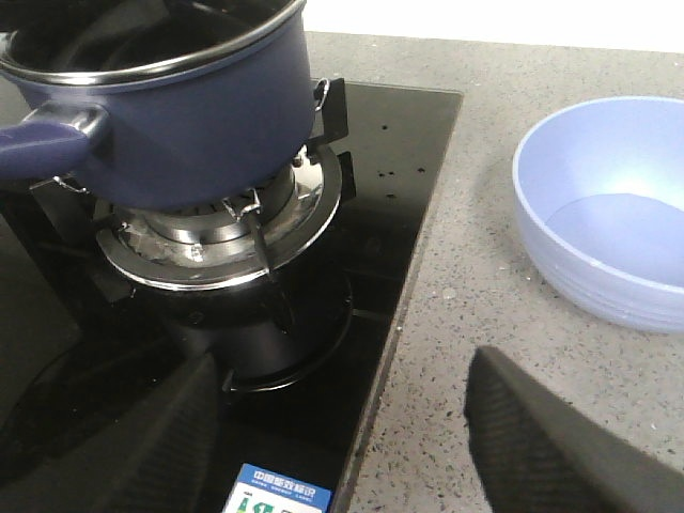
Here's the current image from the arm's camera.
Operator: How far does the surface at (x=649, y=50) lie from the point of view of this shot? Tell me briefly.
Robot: The camera is 491 mm from the surface at (x=649, y=50).
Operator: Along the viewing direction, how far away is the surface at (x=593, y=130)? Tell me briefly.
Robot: The depth is 316 mm.
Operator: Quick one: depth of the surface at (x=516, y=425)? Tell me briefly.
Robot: Maybe 88 mm.
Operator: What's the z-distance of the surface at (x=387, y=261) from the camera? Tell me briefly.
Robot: Looks like 336 mm.
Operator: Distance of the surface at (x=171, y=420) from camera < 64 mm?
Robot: Nope
